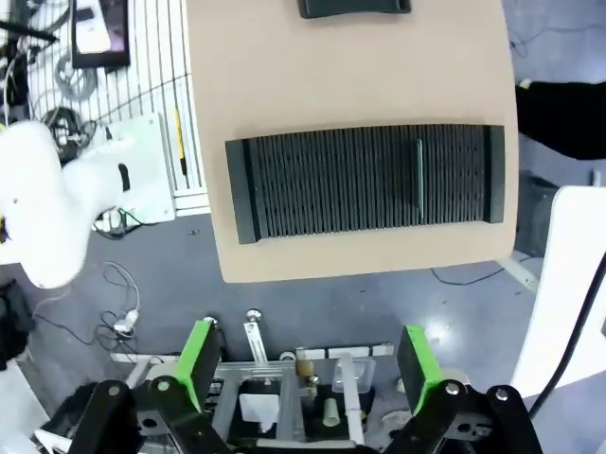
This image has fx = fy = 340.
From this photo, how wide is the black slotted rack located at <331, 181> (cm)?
17.7 cm

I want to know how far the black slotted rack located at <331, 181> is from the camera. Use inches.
22.2 in

